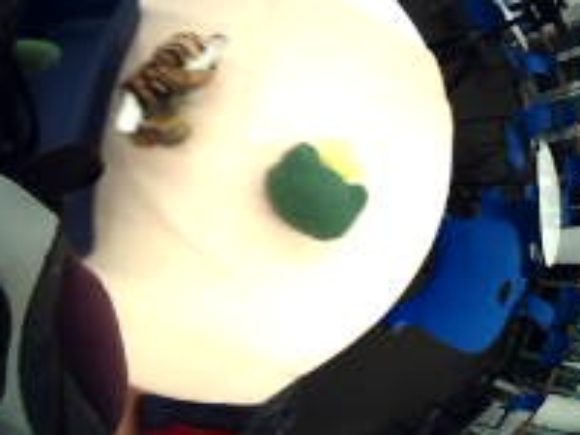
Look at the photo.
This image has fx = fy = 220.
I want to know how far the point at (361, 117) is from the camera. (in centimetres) 35.5
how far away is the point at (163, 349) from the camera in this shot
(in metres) 0.262
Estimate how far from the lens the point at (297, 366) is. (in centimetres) 32.4
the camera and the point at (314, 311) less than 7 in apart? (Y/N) N.
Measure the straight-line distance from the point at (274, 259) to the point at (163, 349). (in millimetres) 215
